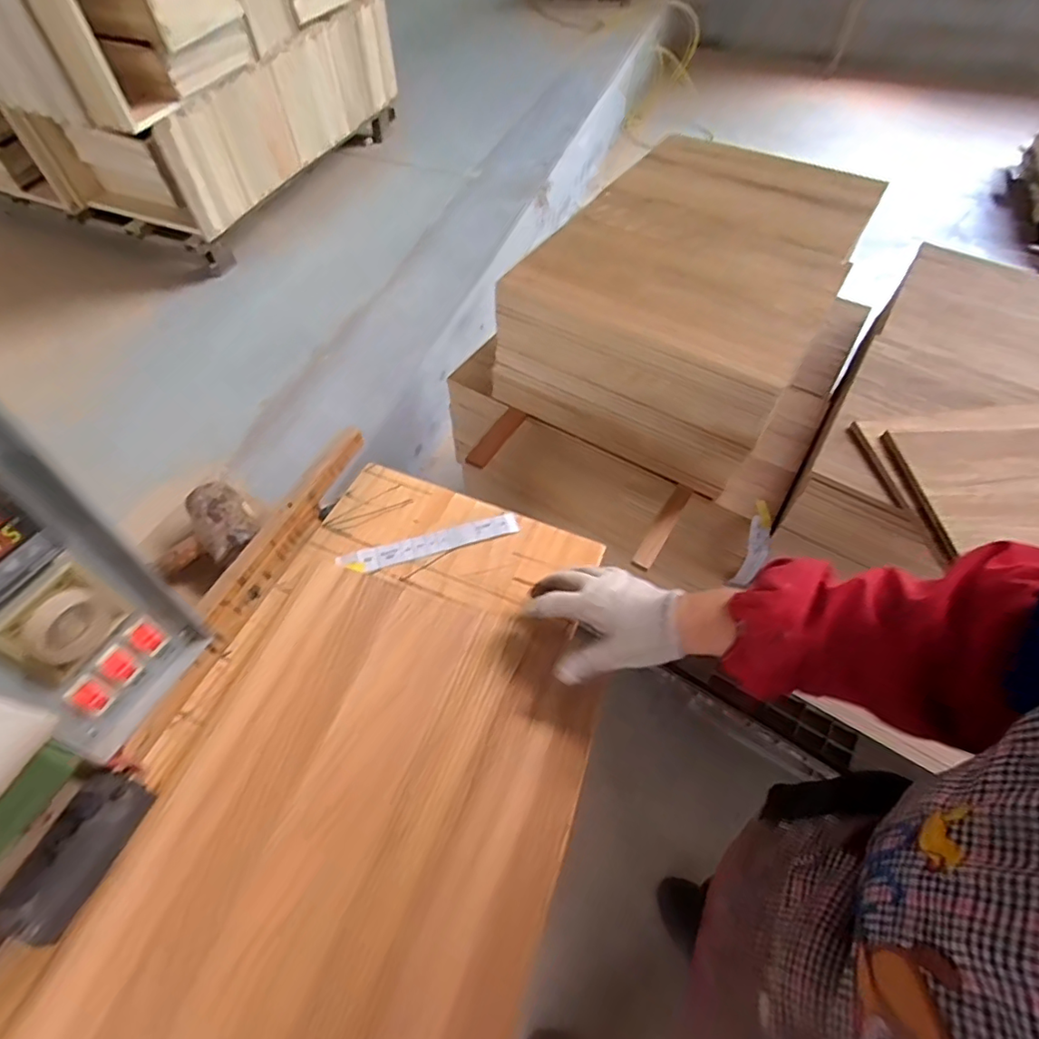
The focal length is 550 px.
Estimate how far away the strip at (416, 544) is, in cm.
63.6
